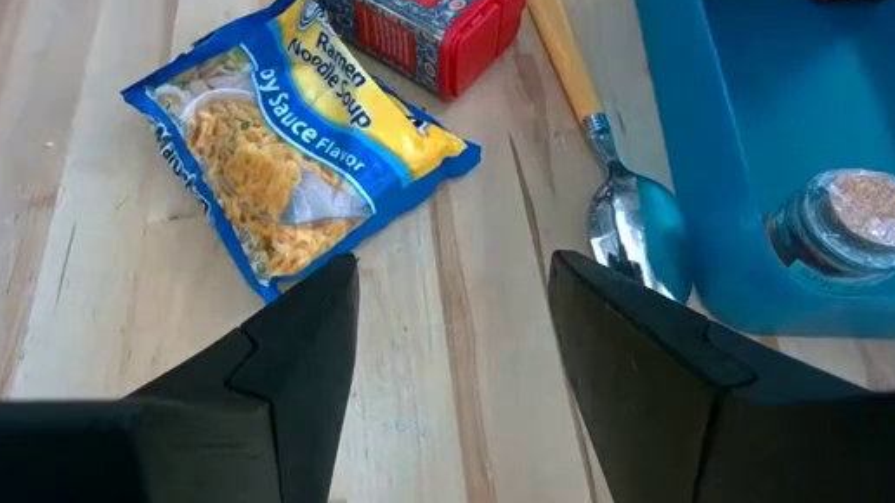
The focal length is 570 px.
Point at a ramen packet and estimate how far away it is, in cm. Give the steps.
Pixel: (306, 156)
Edges: (196, 197), (374, 78)
Size in pixels = √((374 − 196)² + (197 − 78)²) = 214 px
Physical size ≈ 9.5 cm
Depth = focal length × physical size ÷ size in pixels = 570 × 9.5 ÷ 214 = 25.3 cm
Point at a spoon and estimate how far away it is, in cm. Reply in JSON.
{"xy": [637, 231], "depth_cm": 24.3}
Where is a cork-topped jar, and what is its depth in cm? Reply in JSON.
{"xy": [845, 231], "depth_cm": 18.4}
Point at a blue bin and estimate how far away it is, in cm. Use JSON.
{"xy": [807, 87], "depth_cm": 28.5}
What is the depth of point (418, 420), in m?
0.216
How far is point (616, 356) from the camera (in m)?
0.080
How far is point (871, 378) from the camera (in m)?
0.217
